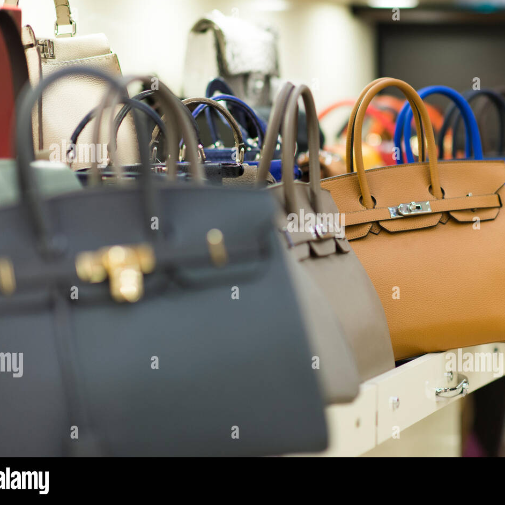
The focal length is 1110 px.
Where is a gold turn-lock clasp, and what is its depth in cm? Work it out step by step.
Pixel: (118, 268)
Opposite edges: (75, 266), (151, 270)
Apparent size = √((151 − 75)² + (270 − 266)²) = 76 px
Real size ≈ 6.7 cm
Depth = focal length × real size / apparent size = 1110 × 6.7 / 76 = 97.9 cm
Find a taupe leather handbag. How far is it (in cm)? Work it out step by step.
Pixel: (304, 253)
Opposite edges: (281, 89), (340, 401)
Apparent size = √((340 − 281)² + (401 − 89)²) = 318 px
Real size ≈ 32.5 cm
Depth = focal length × real size / apparent size = 1110 × 32.5 / 318 = 113.4 cm
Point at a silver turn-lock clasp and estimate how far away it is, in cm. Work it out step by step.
Pixel: (409, 209)
Opposite edges: (388, 212), (429, 206)
Apparent size = √((429 − 388)² + (212 − 206)²) = 41 px
Real size ≈ 5.2 cm
Depth = focal length × real size / apparent size = 1110 × 5.2 / 41 = 140.8 cm
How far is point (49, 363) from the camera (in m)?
0.976
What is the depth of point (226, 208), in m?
0.997
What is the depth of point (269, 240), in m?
1.014
